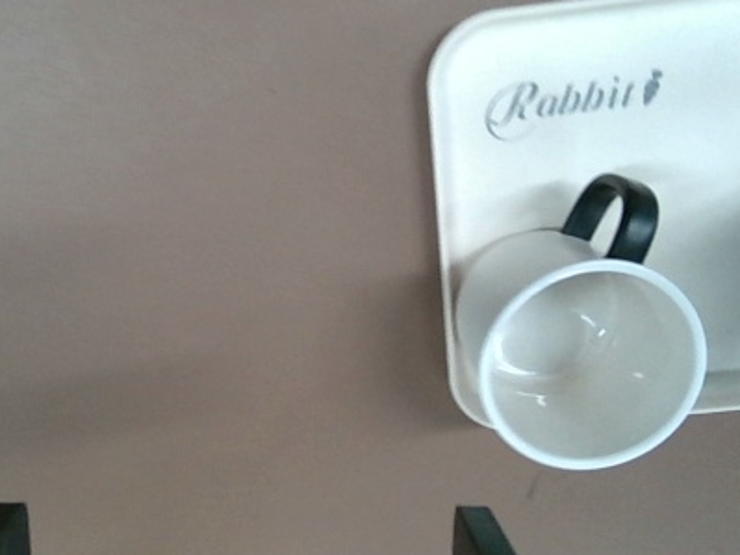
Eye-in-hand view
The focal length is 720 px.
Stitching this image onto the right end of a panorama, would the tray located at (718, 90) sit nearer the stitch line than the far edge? no
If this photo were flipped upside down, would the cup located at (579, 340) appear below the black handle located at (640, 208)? no
